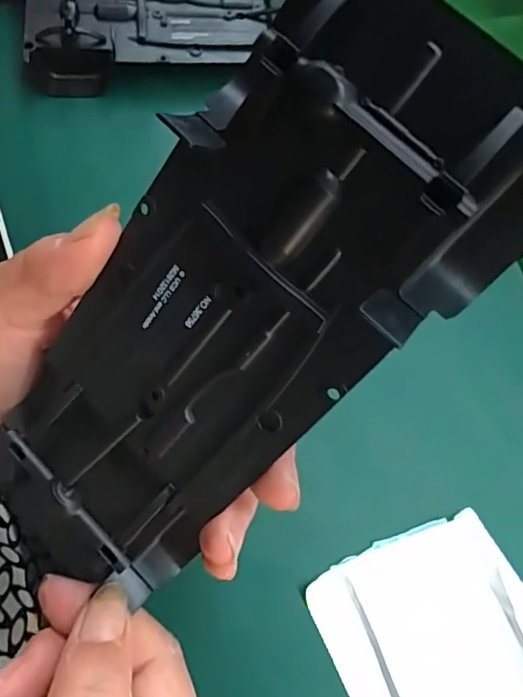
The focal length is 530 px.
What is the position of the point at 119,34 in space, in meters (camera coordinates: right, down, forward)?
(-0.075, -0.166, 0.265)

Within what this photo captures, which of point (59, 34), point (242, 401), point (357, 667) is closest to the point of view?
point (242, 401)

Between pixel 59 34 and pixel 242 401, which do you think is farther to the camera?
pixel 59 34

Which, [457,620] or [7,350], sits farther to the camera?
[457,620]

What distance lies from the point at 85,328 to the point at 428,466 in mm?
150

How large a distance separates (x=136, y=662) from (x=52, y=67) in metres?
0.275

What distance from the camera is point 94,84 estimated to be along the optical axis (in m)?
0.276

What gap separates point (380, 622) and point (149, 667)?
94mm

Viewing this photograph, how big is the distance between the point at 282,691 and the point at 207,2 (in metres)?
0.334

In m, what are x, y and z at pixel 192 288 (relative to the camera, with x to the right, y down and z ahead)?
(-0.017, -0.015, 0.129)

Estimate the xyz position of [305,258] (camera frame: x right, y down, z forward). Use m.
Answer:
(0.010, -0.020, 0.115)

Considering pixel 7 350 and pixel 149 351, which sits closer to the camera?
pixel 149 351

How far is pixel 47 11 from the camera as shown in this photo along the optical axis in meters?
0.258

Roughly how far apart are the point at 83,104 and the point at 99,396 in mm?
199

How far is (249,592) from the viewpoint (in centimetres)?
21.4

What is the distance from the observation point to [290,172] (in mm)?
107

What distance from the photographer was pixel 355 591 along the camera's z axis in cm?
21.5

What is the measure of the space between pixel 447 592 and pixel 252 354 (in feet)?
0.497

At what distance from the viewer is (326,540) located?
21.9cm

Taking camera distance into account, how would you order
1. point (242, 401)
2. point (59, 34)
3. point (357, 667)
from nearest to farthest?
point (242, 401), point (357, 667), point (59, 34)

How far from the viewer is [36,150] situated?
0.946 ft

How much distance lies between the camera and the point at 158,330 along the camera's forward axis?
0.454 ft

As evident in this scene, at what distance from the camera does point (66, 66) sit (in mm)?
269
